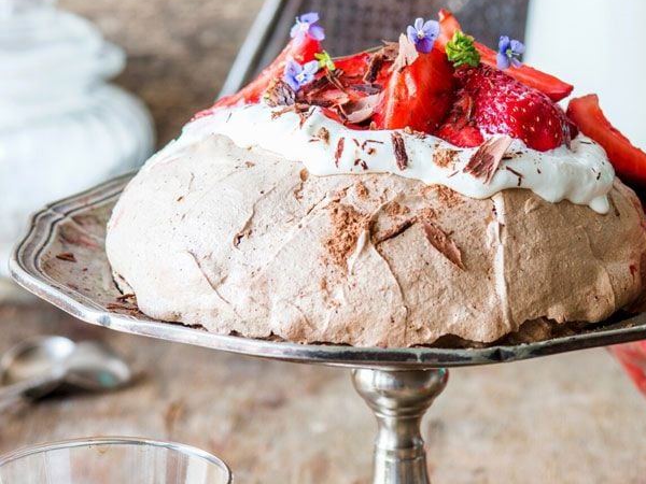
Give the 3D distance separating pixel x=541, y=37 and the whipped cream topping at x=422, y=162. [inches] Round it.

~14 inches

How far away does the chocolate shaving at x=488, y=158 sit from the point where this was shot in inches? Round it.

~21 inches

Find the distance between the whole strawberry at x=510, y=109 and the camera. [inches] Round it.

~21 inches

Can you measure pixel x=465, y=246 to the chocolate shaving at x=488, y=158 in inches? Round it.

~1 inch

